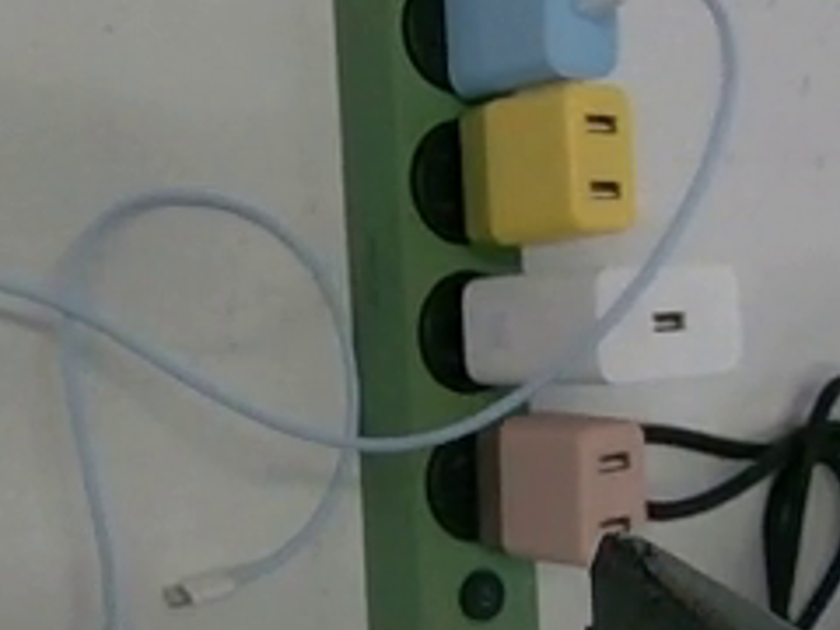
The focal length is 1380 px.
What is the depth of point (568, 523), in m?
0.376
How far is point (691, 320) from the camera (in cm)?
37.1
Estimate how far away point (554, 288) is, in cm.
36.9
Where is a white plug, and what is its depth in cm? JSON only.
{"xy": [519, 320], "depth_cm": 38.0}
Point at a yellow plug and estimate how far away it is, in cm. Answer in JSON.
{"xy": [544, 152], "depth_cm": 37.2}
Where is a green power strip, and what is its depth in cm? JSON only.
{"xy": [449, 600], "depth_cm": 41.1}
